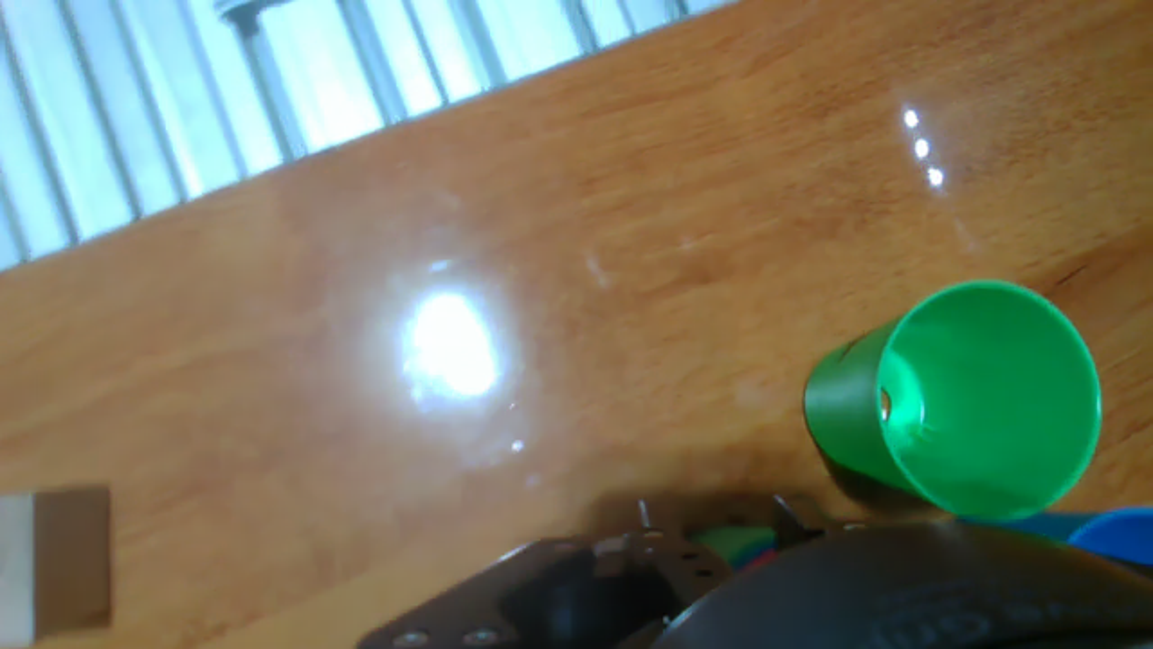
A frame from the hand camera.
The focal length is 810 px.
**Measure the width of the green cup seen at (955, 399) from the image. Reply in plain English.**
The width of the green cup seen at (955, 399) is 90 mm.

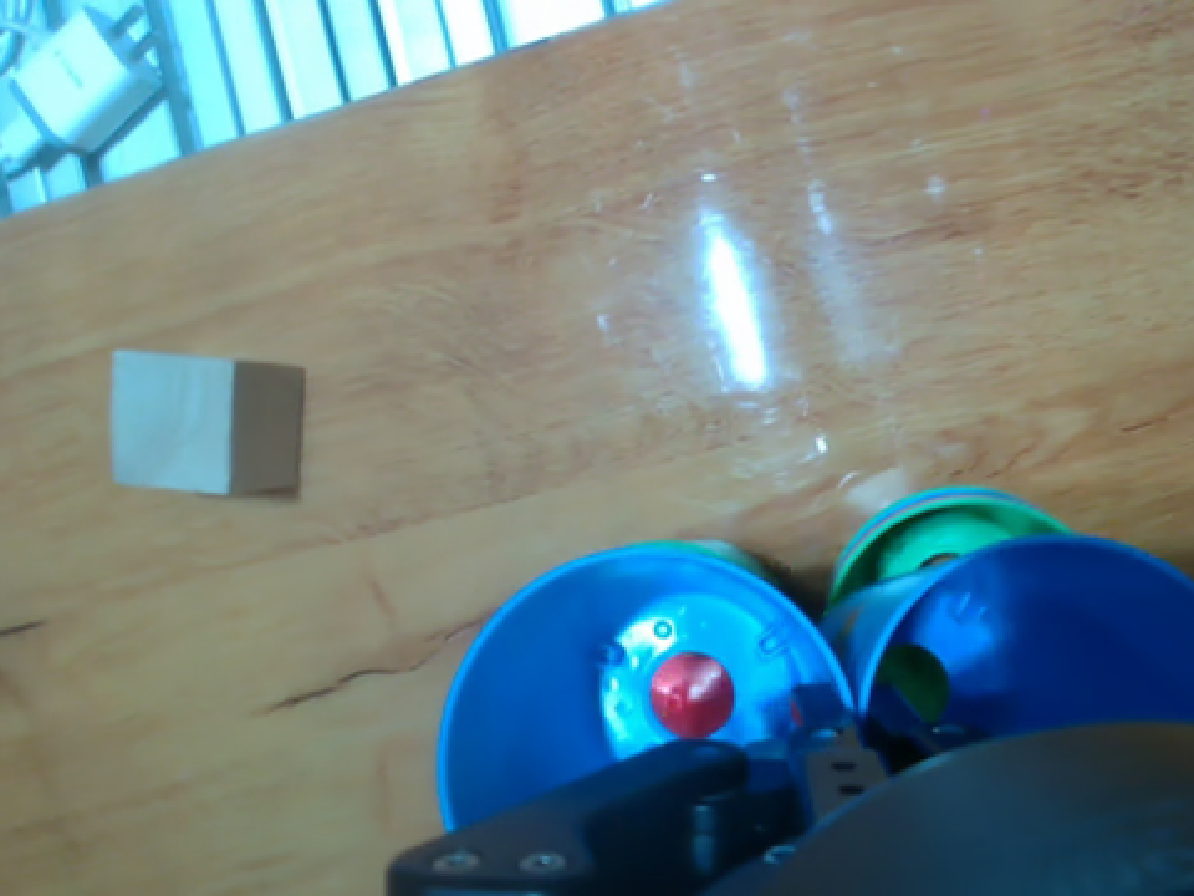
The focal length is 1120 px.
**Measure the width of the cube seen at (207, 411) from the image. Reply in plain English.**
The width of the cube seen at (207, 411) is 47 mm.

